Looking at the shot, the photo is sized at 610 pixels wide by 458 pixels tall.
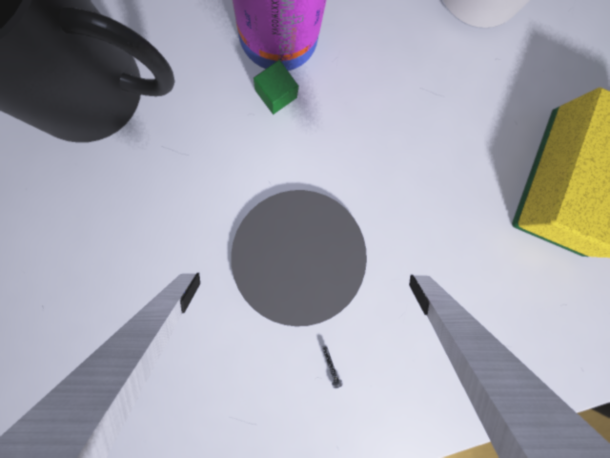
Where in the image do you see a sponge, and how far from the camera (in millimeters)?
(572, 178), 219 millimeters

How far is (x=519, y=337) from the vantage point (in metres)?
0.254

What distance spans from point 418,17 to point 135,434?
0.344m

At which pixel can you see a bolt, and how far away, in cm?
(331, 365), 23.6 cm

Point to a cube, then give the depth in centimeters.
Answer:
(275, 87), 22.4 centimeters

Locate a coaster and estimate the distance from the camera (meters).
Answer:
(298, 258), 0.238 meters

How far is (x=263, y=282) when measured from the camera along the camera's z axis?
236mm

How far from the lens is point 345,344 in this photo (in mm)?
243

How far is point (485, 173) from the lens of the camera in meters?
0.256

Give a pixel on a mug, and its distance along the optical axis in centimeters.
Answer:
(73, 69), 16.9 centimeters

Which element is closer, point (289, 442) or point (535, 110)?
point (289, 442)

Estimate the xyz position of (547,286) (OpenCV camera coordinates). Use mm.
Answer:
(176, 42, 257)

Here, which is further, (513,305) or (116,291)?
(513,305)

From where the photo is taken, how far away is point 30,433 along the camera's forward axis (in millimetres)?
89

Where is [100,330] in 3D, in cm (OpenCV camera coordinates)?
(-13.2, 6.6, 23.0)

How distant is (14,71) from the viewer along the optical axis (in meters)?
0.147

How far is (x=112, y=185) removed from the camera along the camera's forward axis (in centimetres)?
23.4

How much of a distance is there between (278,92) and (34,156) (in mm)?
164

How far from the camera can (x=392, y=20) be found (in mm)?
255

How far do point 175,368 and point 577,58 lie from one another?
364mm

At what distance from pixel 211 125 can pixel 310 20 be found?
91 mm
